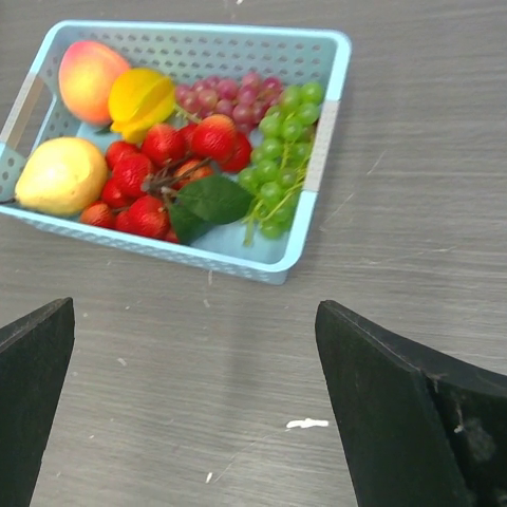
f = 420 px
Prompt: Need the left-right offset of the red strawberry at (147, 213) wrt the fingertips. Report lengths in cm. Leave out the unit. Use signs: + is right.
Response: -4.1

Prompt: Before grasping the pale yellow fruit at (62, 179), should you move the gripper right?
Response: no

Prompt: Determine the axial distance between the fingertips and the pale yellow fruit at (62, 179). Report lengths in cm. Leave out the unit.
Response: 21.5

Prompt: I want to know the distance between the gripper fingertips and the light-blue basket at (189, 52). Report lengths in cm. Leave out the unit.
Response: 33.1

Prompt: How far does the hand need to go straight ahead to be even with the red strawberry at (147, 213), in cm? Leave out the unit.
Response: 16.5

